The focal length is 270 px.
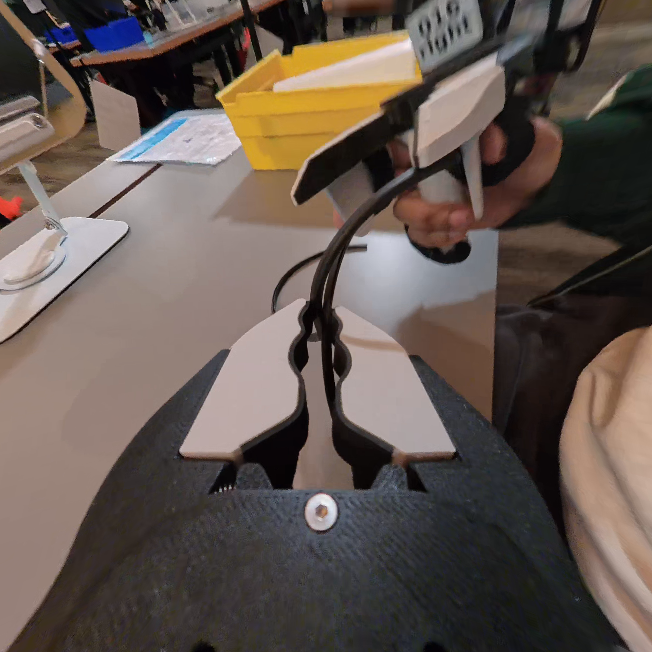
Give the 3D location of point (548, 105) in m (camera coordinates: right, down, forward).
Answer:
(1.582, -1.567, 1.941)

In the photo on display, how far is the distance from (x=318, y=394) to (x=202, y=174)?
1.529 ft

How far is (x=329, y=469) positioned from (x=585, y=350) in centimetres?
28.1

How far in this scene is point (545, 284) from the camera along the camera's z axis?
1113mm

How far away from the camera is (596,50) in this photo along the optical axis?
2392 millimetres

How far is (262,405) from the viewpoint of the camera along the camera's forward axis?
0.247 ft

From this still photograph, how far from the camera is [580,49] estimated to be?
1.35 m

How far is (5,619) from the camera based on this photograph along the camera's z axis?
0.16 meters

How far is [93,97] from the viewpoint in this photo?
196.2 centimetres

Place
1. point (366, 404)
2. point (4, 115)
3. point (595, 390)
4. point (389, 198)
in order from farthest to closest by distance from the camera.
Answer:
point (4, 115) > point (595, 390) > point (389, 198) > point (366, 404)

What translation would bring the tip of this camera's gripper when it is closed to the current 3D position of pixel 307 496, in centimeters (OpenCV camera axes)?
(-0.2, 4.2, -9.2)

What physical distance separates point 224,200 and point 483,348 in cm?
40.2

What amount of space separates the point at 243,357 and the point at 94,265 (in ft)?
1.32

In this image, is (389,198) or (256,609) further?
(389,198)

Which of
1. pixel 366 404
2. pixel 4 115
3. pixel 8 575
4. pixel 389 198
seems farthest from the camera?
pixel 4 115

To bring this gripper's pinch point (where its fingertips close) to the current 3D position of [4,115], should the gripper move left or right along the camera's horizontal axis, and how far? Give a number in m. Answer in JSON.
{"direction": "left", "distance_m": 0.308}

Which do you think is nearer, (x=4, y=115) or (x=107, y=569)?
(x=107, y=569)

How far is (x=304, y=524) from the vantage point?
4.9 centimetres

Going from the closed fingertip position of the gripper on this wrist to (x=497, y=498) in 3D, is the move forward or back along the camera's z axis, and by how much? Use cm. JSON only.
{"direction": "back", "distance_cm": 8.9}

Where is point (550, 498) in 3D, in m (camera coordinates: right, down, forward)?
(0.184, 0.142, 0.224)

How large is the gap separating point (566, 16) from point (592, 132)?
1.91m

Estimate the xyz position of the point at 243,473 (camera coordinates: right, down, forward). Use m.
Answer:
(-0.018, 0.032, 0.059)

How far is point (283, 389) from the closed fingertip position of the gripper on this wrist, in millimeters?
71

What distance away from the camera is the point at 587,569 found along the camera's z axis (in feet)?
0.60

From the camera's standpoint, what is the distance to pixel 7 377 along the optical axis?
10.70 inches

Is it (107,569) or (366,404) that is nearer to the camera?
(107,569)
